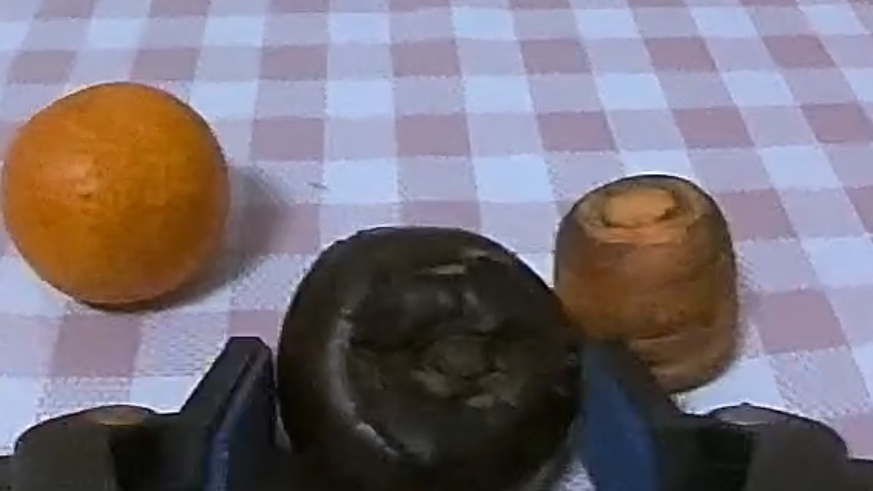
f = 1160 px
**Question:** What's the spatial distance between the dark round fruit at 429,362 and the small orange fruit at 113,189 (inches)? Digits only.
**Answer:** 2.5

**Question:** For my depth test, please say which of the small orange fruit at 113,189 and the dark round fruit at 429,362 is the farther object.
**Answer:** small orange fruit

**Question:** To pick up the small orange fruit at 113,189, how wide is it across (inches)? Digits only.
**Answer:** 1.5

